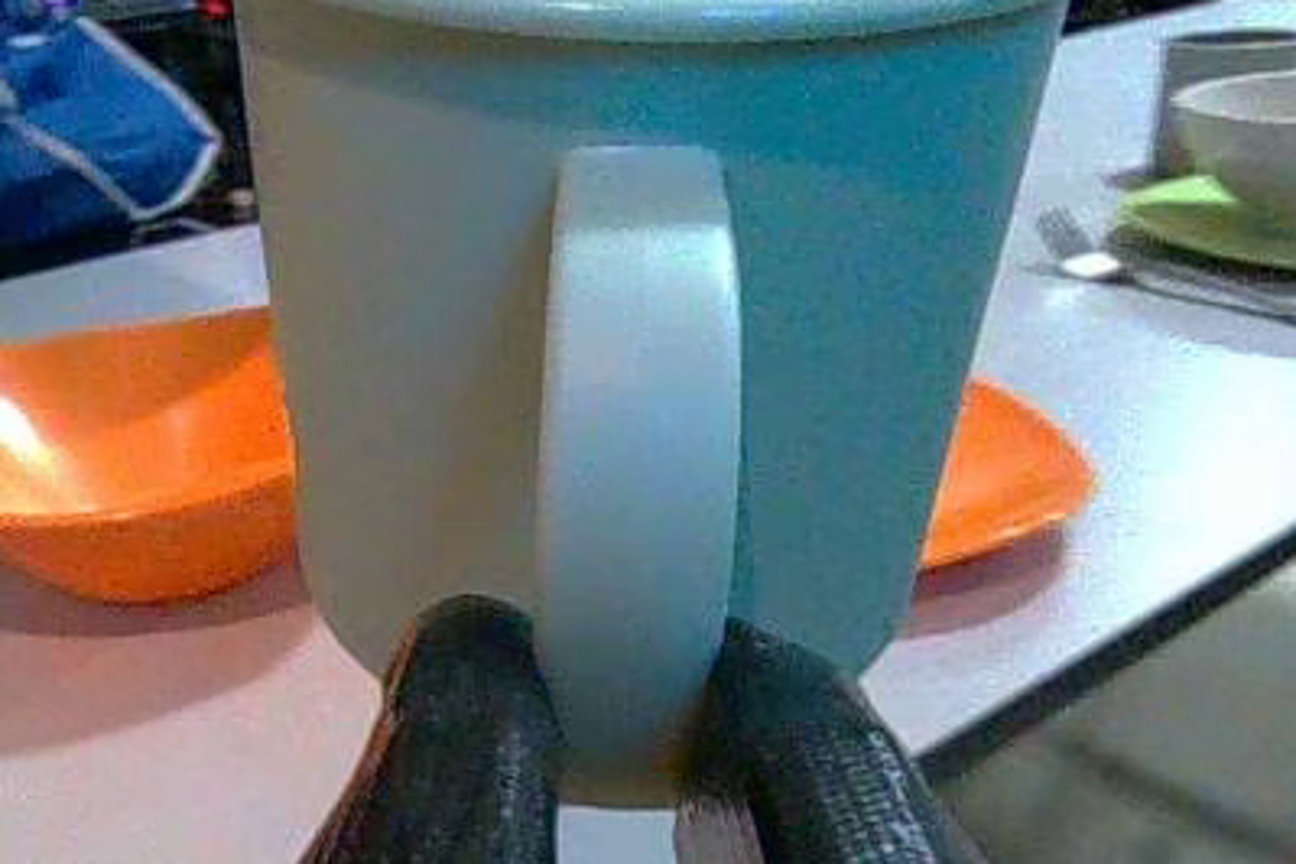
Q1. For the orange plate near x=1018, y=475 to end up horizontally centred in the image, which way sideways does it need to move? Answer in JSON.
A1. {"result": "left"}

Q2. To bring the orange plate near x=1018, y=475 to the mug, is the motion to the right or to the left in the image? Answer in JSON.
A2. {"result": "left"}

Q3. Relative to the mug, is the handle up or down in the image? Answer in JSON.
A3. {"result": "down"}

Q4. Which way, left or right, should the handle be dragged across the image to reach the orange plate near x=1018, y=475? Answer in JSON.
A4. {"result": "right"}

